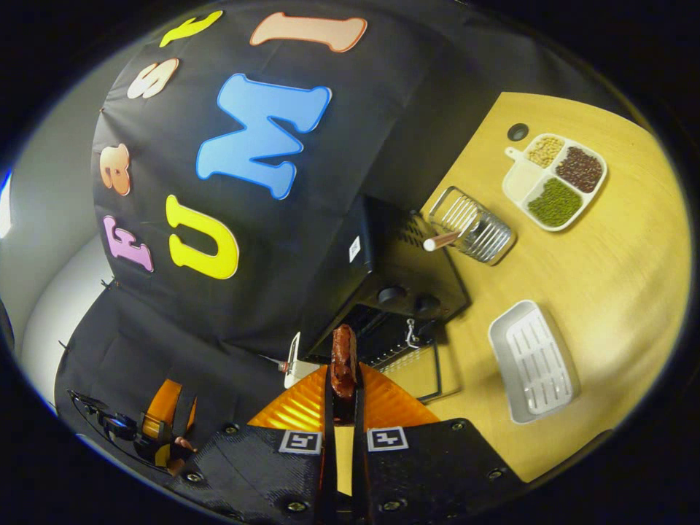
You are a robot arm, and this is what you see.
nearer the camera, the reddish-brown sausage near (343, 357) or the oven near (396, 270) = reddish-brown sausage
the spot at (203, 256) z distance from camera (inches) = 27.6
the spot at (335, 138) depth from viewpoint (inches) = 18.6
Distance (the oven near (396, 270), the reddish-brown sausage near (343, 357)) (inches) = 7.6
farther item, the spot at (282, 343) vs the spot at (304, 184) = spot at (282, 343)
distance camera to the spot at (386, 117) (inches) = 16.8
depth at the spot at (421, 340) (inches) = 14.3
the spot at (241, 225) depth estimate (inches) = 24.9
